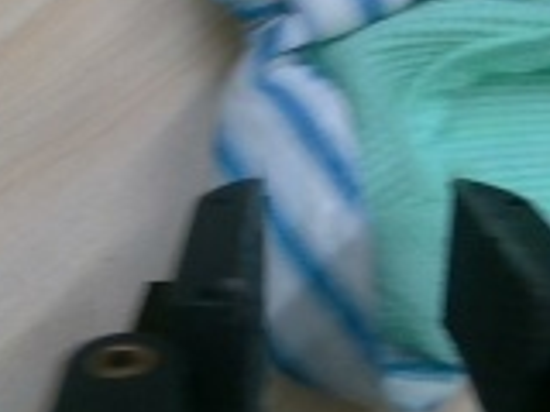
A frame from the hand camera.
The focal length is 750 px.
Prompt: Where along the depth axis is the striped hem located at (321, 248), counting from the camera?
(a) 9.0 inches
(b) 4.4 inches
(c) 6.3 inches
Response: b

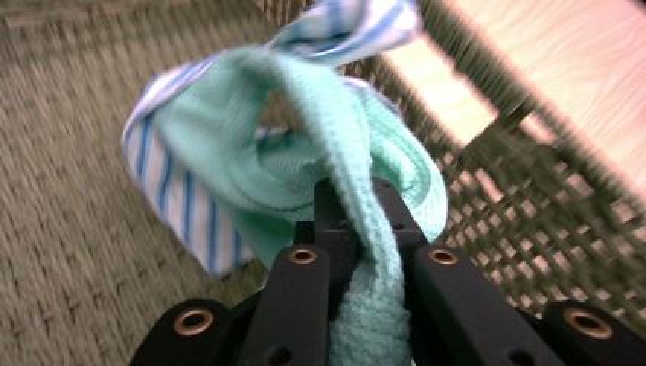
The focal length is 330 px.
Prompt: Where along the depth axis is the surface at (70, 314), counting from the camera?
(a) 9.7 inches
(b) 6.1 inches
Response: b

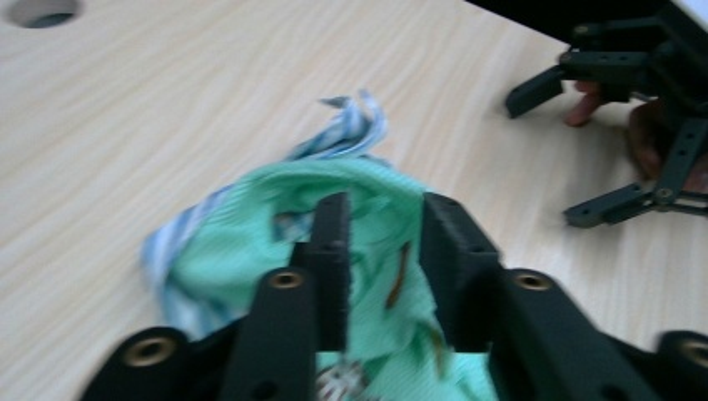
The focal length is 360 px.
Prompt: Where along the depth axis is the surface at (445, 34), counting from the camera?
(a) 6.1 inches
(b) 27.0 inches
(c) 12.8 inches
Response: c

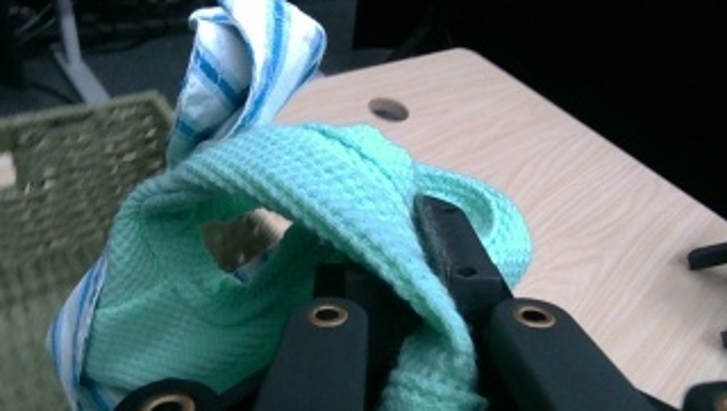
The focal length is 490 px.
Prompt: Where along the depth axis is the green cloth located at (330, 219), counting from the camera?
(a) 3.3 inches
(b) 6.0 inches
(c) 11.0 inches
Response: a

